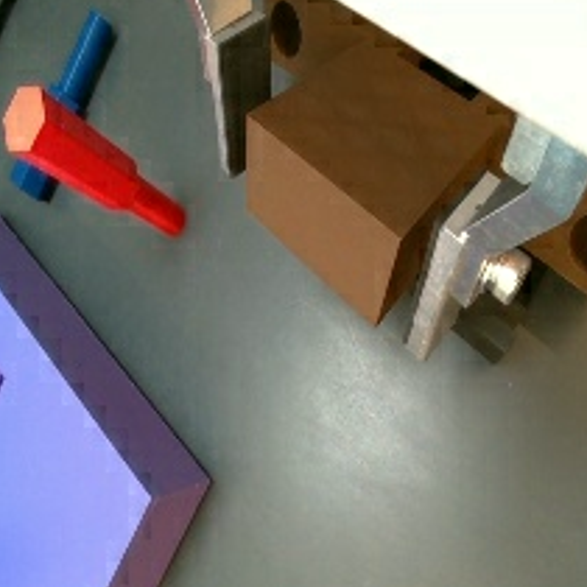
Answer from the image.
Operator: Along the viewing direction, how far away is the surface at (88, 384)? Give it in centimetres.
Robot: About 21.9 centimetres
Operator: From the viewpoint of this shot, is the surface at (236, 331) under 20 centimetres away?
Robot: No
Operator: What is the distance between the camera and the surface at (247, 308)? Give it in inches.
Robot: About 9.5 inches
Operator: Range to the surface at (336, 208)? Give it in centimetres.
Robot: About 13.3 centimetres
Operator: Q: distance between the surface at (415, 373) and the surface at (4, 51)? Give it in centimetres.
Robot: About 35.4 centimetres
